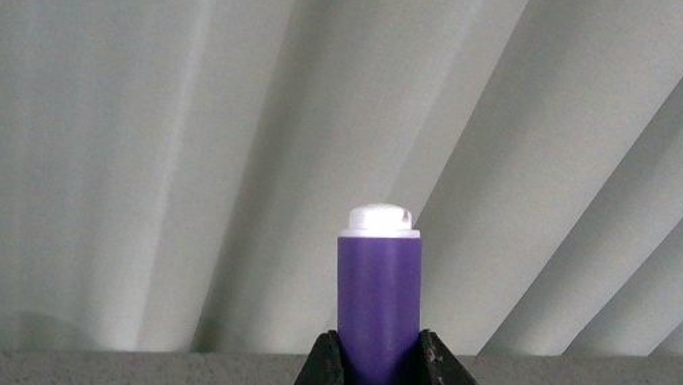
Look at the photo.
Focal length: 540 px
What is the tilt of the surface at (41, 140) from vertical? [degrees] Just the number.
3
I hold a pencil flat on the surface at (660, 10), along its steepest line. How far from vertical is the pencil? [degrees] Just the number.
4
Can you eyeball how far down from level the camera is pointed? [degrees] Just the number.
24
